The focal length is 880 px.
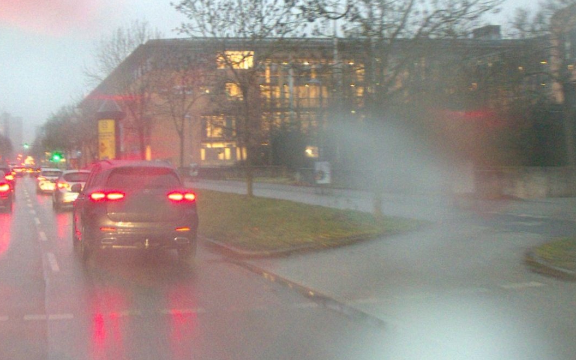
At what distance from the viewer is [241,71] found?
31.9m

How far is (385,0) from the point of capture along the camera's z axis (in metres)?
20.5

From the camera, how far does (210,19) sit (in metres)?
30.8

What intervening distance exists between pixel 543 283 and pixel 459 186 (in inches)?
563

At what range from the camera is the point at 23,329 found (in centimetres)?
850

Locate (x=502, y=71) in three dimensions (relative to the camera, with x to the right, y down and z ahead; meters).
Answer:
(7.82, -3.80, 32.79)

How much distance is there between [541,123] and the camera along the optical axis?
34296 millimetres

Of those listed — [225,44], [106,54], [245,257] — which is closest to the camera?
[245,257]

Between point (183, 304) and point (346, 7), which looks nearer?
point (183, 304)

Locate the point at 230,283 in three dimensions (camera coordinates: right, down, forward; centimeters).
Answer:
(-88, 150, 1339)

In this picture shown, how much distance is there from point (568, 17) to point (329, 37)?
11619 mm

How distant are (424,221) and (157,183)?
949 cm

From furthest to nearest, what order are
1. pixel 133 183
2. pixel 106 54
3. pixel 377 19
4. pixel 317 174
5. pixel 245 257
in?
1. pixel 106 54
2. pixel 317 174
3. pixel 377 19
4. pixel 245 257
5. pixel 133 183

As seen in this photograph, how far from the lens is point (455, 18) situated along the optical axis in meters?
22.1

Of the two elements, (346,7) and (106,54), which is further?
(106,54)

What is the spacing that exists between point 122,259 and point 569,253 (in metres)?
7.07

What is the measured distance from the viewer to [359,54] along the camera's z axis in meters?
22.5

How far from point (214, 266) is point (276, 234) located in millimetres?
5132

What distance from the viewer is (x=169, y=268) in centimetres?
1336

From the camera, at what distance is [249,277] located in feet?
43.6

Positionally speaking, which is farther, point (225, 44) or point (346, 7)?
point (225, 44)

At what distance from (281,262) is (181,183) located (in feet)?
7.17

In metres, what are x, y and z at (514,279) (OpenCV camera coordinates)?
(2.85, 1.19, 11.41)
